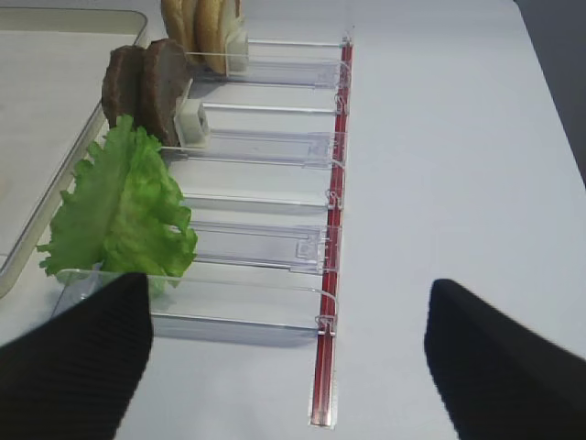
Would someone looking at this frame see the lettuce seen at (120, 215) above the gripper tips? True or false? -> true
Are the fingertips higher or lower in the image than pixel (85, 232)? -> lower
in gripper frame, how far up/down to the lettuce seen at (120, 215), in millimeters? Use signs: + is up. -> -45
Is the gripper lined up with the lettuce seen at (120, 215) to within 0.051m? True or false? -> false
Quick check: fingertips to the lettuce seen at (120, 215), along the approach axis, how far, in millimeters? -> 165
